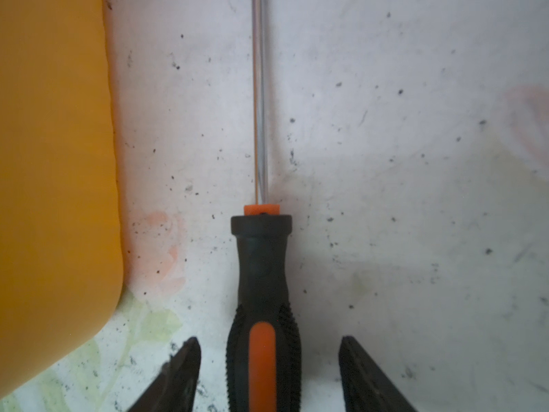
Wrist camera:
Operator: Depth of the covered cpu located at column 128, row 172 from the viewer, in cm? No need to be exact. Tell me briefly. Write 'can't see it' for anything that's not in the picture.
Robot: can't see it
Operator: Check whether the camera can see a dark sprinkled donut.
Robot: nope
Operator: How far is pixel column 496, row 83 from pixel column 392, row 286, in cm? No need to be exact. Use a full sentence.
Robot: Pixel column 496, row 83 and pixel column 392, row 286 are 8 cm apart.
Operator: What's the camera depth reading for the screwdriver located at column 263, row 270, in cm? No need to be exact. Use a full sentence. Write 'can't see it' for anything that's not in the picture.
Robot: Seen from the camera, the screwdriver located at column 263, row 270 lies at a depth of 8 cm.
